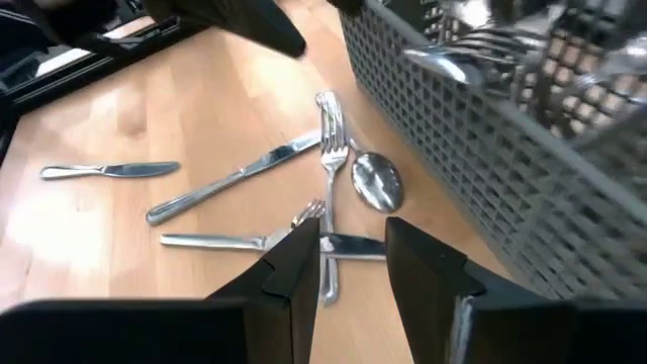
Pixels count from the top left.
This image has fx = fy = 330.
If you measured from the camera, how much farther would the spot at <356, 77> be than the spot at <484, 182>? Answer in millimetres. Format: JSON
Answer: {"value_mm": 171}
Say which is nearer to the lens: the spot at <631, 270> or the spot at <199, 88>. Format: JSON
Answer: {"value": "spot at <631, 270>"}
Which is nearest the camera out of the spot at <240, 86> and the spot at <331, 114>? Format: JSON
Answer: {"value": "spot at <331, 114>"}
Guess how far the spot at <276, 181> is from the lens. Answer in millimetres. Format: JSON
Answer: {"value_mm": 327}
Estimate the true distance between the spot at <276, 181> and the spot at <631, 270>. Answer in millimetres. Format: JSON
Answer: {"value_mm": 263}
